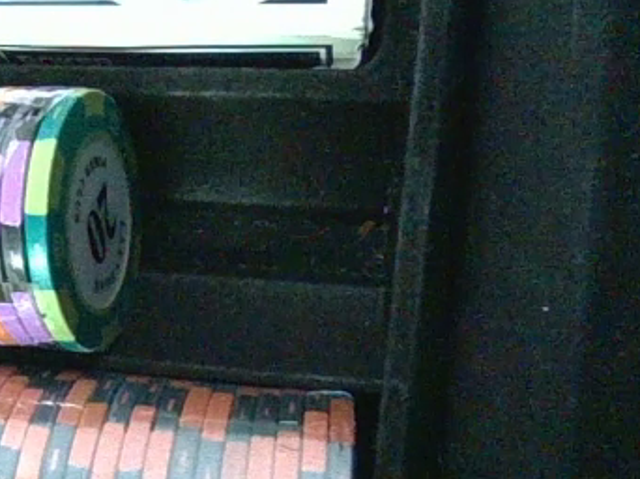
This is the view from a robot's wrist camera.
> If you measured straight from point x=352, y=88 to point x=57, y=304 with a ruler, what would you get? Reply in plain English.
Between point x=352, y=88 and point x=57, y=304, the distance is 1.9 inches.
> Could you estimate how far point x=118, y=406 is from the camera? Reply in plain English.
From the look of it, point x=118, y=406 is 3.4 inches from the camera.
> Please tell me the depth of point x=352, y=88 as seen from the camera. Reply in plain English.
The distance between the lens and point x=352, y=88 is 4.0 inches.
